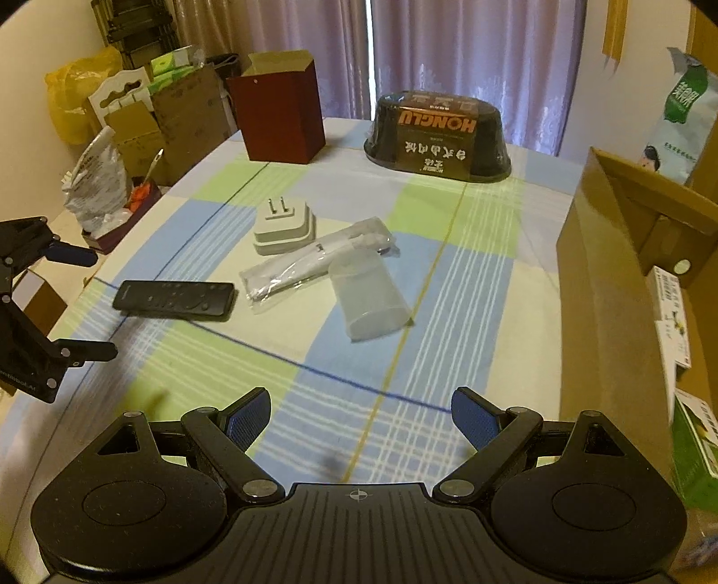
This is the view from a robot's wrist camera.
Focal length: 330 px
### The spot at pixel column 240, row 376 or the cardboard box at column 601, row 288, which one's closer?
The cardboard box at column 601, row 288.

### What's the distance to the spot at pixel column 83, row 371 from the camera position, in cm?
26.6 cm.

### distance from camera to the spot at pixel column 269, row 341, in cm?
27.9 cm.

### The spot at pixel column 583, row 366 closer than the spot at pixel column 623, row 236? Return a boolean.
False

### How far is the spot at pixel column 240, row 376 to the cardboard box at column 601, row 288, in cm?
28.2 cm.

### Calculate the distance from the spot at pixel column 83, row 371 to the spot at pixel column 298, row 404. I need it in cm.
25.0 cm.

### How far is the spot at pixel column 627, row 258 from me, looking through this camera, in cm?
15.0 cm.

